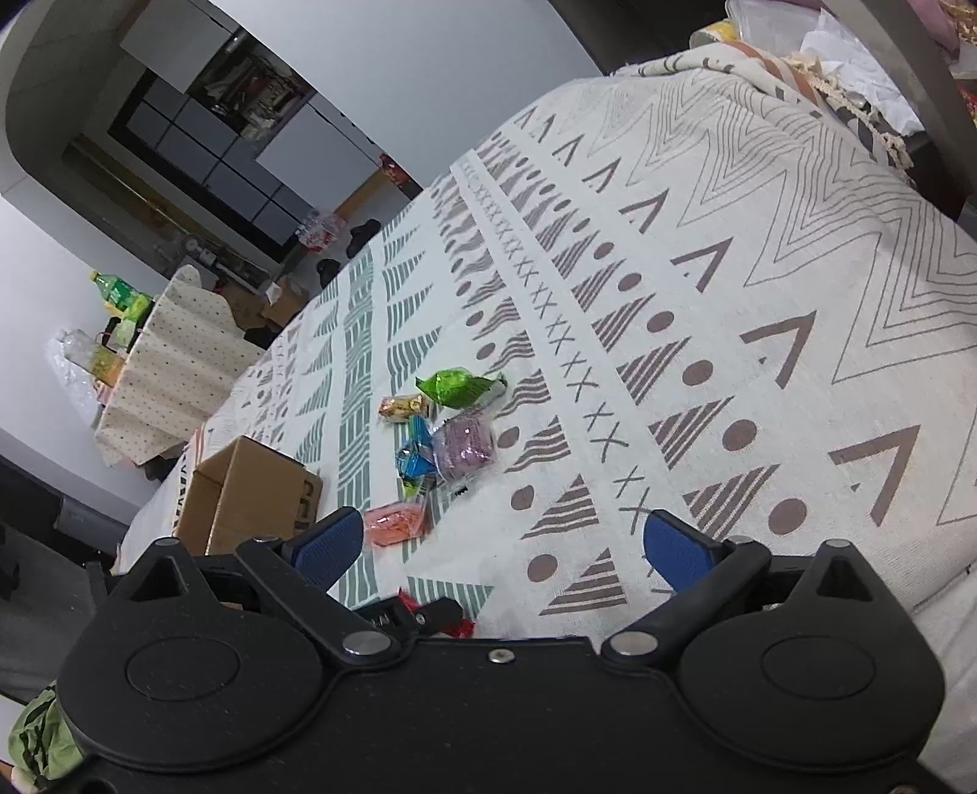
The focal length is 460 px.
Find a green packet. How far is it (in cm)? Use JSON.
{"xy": [456, 387], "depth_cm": 30.6}
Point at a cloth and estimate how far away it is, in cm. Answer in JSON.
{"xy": [188, 356], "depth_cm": 92.9}
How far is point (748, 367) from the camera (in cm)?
20.5
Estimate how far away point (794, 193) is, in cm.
21.2
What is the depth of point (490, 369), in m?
0.344
